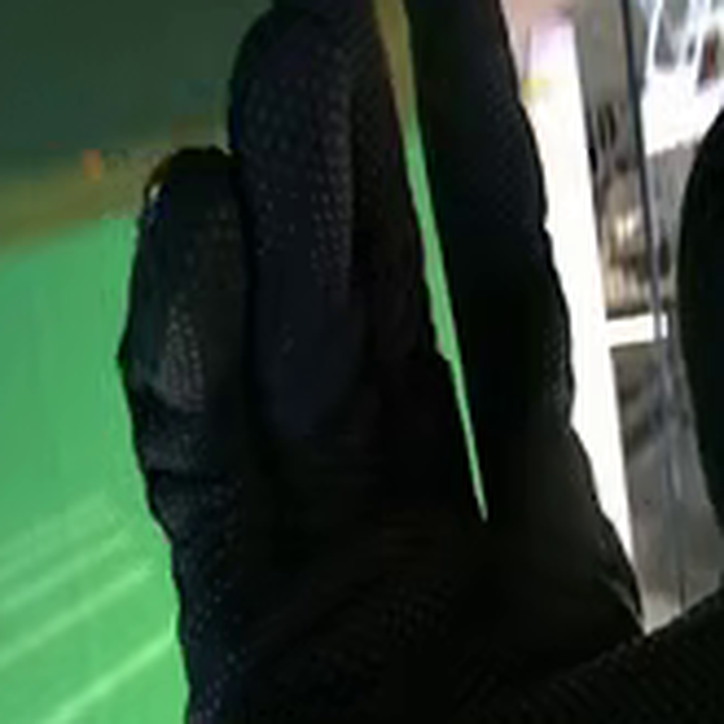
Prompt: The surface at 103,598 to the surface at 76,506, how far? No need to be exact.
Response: 86 mm

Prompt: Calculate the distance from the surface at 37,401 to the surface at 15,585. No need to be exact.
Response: 146 mm

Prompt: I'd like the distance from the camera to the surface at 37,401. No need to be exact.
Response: 726 mm

